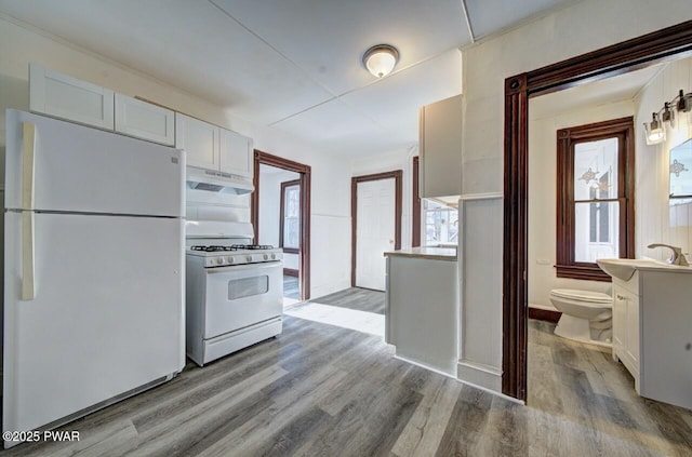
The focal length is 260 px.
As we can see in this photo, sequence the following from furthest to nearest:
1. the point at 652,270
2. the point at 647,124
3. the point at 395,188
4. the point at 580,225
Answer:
the point at 395,188
the point at 580,225
the point at 647,124
the point at 652,270

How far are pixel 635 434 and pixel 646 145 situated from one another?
249 cm

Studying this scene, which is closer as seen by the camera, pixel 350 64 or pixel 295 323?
pixel 350 64

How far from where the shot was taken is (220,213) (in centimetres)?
291

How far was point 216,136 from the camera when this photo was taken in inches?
103

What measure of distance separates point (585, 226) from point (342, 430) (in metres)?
3.41

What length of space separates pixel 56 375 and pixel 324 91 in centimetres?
283

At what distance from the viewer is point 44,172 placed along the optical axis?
4.53ft

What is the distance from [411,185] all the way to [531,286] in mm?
2204

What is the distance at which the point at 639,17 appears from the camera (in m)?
1.35

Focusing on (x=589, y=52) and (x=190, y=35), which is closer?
(x=589, y=52)

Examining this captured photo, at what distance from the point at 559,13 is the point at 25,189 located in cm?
312

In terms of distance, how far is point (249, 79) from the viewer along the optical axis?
7.77ft

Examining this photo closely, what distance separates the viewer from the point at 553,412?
1.55 metres

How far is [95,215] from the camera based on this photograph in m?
1.53

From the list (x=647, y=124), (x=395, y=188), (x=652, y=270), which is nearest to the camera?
(x=652, y=270)

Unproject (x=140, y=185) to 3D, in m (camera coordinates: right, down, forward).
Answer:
(-1.36, -0.29, 1.70)

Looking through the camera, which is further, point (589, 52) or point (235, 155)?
point (235, 155)

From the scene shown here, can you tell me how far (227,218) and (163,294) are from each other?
1.30 meters

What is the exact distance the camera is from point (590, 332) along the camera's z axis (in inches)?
97.4

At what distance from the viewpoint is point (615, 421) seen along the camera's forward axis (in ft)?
4.82

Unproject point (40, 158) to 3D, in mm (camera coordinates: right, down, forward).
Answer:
(-1624, -374, 1366)

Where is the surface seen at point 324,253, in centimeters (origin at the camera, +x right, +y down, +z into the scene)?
(-36, 43, 442)
